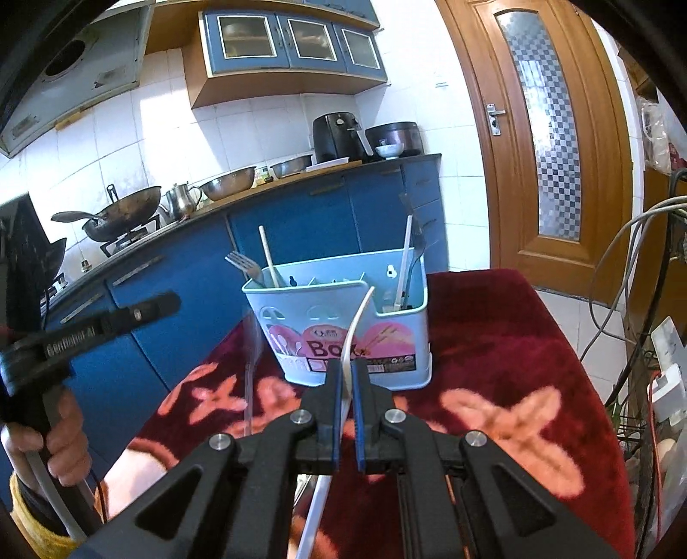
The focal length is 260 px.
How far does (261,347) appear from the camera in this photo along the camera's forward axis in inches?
16.53

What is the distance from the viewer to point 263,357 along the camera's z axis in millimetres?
394

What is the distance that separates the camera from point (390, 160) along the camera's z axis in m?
1.04

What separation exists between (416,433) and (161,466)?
320 mm

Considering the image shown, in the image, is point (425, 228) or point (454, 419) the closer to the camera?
point (454, 419)

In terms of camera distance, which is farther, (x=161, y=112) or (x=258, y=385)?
(x=161, y=112)

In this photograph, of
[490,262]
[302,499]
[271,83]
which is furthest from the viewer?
[490,262]

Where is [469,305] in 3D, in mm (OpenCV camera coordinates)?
(201, 11, 389)

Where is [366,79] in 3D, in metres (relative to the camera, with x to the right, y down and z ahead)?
(0.124, -1.266, 1.130)

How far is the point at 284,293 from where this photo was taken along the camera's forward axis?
25.3 centimetres

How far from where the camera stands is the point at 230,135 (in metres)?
1.01

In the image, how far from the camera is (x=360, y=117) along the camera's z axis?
152.3 cm

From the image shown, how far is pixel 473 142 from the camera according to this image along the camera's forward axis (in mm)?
1141

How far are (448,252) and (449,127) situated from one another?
810mm

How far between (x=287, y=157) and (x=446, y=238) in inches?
42.70

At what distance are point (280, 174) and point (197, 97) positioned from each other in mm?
561

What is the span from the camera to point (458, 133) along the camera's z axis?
1.17 m

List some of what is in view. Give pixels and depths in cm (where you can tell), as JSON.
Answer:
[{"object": "white stick", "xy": [269, 258]}, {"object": "white handle", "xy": [403, 265], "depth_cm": 25.2}, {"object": "metal fork", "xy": [245, 265], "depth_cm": 30.0}, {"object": "dark red flowered cloth", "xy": [494, 344], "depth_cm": 29.8}, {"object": "thin white utensil", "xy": [359, 318]}, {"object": "pale blue utensil box", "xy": [399, 344], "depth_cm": 25.3}]
